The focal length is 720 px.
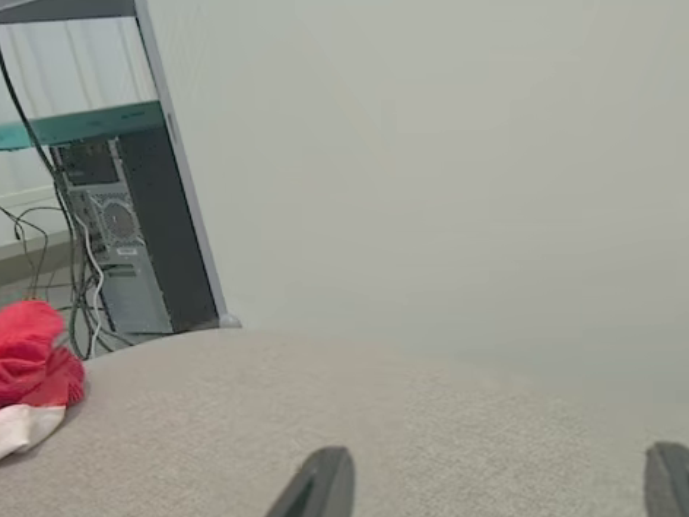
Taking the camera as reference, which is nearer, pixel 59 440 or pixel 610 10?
pixel 59 440

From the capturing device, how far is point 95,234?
1.40 m

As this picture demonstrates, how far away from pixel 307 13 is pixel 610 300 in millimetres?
417

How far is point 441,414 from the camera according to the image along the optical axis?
0.37 meters

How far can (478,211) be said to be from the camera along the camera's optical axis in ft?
2.29

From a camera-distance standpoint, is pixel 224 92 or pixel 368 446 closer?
pixel 368 446

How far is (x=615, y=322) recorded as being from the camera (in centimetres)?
62.1

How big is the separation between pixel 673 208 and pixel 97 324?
116.4 centimetres

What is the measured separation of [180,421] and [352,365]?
0.373 feet

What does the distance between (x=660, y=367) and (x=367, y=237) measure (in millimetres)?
349

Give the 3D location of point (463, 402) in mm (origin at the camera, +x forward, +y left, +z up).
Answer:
(383, -64, -79)

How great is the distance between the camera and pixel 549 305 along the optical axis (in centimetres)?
66.6

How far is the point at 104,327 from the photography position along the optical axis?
147.8cm

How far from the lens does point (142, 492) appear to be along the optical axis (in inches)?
13.02

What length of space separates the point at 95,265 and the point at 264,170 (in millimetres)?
635

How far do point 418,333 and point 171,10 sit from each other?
0.47 meters

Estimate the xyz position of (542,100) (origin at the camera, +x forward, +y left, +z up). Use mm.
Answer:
(621, -171, 137)

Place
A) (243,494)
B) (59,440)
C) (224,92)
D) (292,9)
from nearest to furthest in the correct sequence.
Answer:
1. (243,494)
2. (59,440)
3. (292,9)
4. (224,92)

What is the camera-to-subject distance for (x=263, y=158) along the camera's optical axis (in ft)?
2.90

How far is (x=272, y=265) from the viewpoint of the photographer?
0.94 meters

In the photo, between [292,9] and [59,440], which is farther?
[292,9]

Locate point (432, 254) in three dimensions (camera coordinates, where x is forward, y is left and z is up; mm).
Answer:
(751, -92, 3)

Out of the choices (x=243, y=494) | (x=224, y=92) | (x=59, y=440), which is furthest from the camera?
(x=224, y=92)
